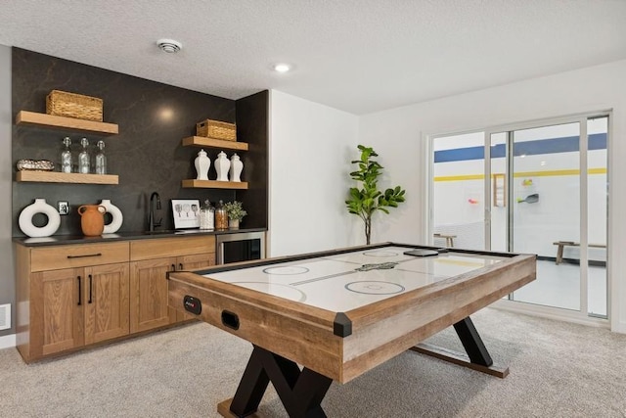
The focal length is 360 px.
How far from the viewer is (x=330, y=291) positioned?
61.3 inches

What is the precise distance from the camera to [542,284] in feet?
12.8

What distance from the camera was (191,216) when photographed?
401 cm

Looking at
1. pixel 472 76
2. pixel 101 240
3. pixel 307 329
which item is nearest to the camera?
pixel 307 329

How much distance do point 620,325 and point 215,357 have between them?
11.9 ft

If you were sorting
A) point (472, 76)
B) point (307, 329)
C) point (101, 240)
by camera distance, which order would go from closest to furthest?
point (307, 329) < point (101, 240) < point (472, 76)

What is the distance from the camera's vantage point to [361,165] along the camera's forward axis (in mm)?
4867

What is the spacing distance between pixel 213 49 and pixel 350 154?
2657mm

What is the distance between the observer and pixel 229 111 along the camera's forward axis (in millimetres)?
4496

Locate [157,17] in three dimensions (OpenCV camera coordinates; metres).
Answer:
(-1.07, -1.33, 2.48)

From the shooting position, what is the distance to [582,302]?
3.57m

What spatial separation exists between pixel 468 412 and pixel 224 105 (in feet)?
13.0

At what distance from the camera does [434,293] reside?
56.9 inches

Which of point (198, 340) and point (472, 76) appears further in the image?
point (472, 76)

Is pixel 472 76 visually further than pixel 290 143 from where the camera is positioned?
No

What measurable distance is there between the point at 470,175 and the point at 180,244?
3434mm

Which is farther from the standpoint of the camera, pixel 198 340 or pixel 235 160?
pixel 235 160

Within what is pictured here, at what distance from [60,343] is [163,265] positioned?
0.92m

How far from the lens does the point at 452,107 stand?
4.38 metres

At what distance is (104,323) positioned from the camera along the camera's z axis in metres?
2.88

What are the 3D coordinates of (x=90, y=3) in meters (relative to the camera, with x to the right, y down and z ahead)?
(-1.44, -1.33, 2.32)

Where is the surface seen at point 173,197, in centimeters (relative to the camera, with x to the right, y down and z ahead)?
(-154, -13, 396)

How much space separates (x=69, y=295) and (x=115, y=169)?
1.31 m
